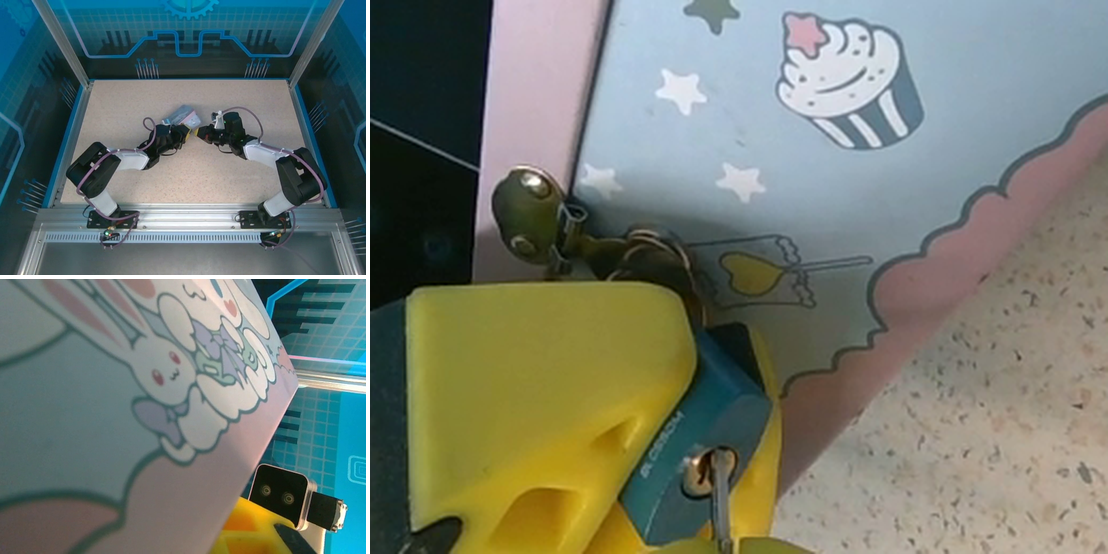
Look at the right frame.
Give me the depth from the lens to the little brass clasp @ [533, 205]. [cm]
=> Depth: 12.3 centimetres.
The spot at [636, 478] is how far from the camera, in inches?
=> Estimated at 4.3 inches.
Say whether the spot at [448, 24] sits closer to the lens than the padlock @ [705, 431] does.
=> No.
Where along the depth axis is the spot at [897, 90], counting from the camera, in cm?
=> Looks like 9.6 centimetres.
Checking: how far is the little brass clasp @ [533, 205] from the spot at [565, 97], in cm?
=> Roughly 2.2 centimetres.
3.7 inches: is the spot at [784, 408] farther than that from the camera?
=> Yes.
